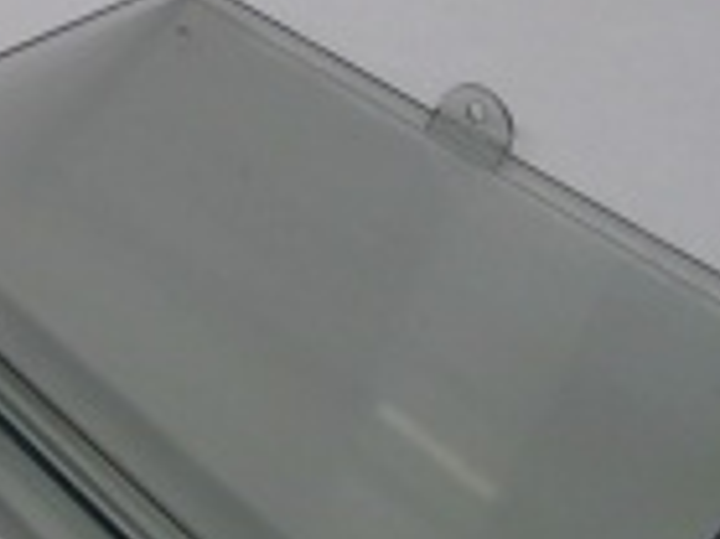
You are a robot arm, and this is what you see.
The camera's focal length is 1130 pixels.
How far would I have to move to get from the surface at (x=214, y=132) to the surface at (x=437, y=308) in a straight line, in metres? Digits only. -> 0.071
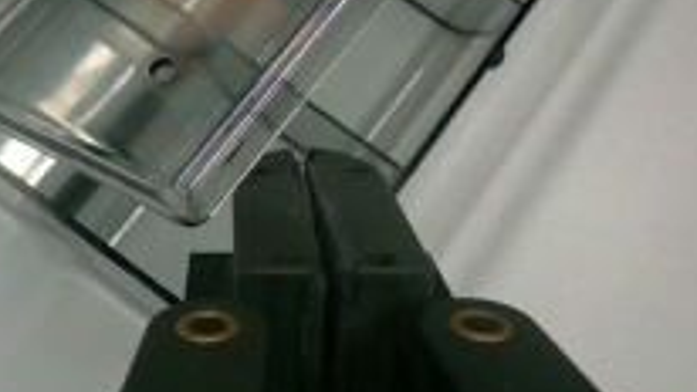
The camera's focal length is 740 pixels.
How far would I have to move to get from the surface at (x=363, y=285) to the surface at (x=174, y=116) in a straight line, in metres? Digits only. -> 0.128
